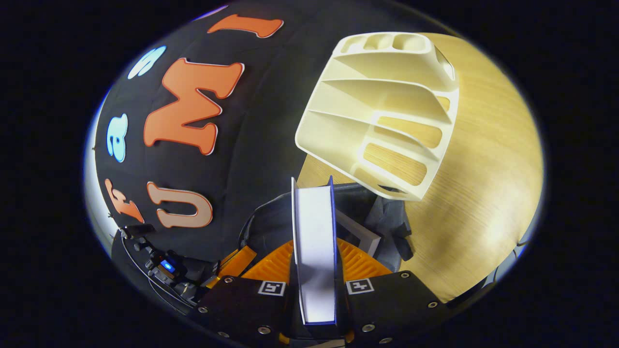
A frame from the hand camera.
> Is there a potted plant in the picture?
No, there isn't one.
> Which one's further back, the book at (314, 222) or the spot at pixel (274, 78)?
the spot at pixel (274, 78)
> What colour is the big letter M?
Orange
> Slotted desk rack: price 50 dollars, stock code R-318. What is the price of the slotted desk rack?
50 dollars
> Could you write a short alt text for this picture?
A fisheye view of a gripper holding a book near a slotted rack and a surface decorated with letters.
